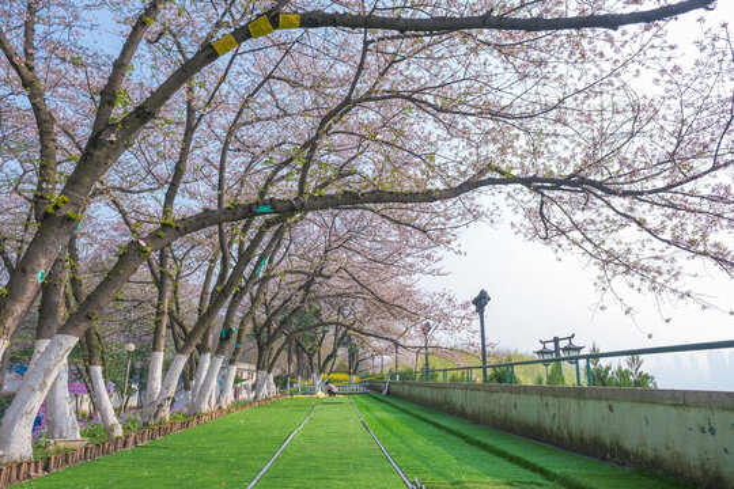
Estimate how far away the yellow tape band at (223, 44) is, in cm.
623.4
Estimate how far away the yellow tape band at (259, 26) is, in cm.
612.1
